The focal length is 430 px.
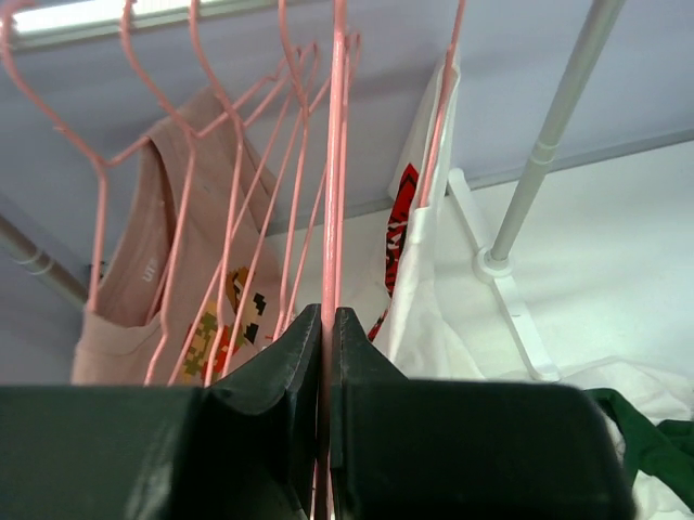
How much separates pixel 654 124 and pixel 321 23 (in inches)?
25.42

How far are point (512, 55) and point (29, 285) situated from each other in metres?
0.685

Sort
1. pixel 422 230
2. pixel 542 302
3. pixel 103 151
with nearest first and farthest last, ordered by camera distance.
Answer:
pixel 422 230, pixel 103 151, pixel 542 302

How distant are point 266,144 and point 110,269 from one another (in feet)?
1.052

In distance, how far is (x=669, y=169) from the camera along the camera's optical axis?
0.732 m

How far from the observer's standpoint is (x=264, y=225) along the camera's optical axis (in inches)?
24.23

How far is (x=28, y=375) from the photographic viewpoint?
0.490 metres

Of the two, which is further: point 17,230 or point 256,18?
point 256,18

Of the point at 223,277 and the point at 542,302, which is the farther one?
the point at 542,302

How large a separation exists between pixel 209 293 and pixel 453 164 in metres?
0.463

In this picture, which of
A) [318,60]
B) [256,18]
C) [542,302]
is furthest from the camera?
[542,302]

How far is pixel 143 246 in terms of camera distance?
350 millimetres

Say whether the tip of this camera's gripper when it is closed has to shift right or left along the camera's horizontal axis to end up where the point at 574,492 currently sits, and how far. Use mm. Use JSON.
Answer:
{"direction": "right", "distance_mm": 21}

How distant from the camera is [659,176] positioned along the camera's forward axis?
2.385 feet

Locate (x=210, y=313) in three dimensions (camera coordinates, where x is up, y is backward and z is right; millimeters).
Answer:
(-53, -479, -149)

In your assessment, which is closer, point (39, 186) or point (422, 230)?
point (422, 230)

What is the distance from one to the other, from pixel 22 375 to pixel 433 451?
1.953ft

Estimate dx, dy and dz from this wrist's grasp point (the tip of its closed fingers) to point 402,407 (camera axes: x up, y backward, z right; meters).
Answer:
(0.006, 0.116, 0.010)

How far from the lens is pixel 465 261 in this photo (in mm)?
664

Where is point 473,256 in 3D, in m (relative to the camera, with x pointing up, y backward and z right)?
(0.016, -0.667, 0.206)

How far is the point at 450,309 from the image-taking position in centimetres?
62.7

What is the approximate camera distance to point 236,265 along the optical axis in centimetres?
54.4

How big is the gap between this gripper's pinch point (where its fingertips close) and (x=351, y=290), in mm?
496

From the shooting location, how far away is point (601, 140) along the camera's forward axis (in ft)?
2.454

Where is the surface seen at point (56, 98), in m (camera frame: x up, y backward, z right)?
(0.180, -0.446, -0.305)

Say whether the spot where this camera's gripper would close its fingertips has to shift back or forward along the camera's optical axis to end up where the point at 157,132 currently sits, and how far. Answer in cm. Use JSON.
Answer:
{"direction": "forward", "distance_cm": 20.7}

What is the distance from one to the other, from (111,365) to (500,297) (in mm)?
509
